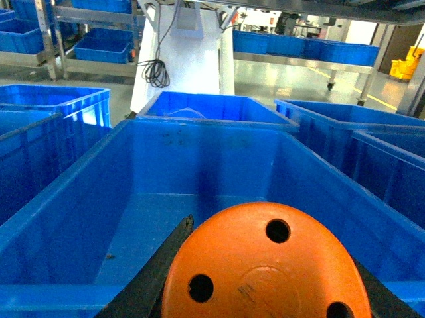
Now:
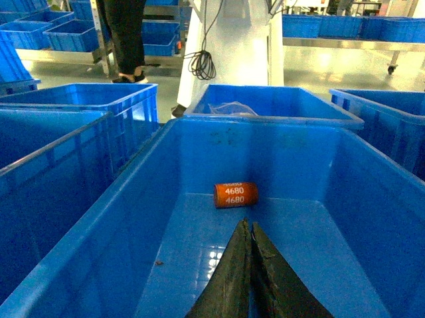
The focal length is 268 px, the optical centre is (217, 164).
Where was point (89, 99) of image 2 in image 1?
[34, 101]
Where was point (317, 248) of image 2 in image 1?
hidden
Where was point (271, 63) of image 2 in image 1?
[223, 75]
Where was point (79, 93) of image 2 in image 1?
[22, 94]
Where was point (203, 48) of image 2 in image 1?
[157, 57]
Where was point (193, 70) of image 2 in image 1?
[147, 78]
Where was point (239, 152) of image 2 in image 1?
[189, 153]
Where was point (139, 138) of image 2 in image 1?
[90, 141]
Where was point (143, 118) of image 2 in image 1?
[95, 122]
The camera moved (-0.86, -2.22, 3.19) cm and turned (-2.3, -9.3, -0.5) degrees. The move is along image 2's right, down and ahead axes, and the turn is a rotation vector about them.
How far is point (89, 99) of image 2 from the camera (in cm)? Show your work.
Match in image 1: (34, 101)
Lens distortion: small
With the camera's turn undone = (34, 101) rotated by (2.3, 9.3, 0.5) degrees = (91, 94)
Shift in y = 94 - 99 = -5 px, too small to triangulate
Estimated depth ≈ 98.0 cm
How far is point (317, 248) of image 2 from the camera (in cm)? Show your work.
Match in image 1: hidden, so can't triangulate
Estimated depth ≈ 42.0 cm
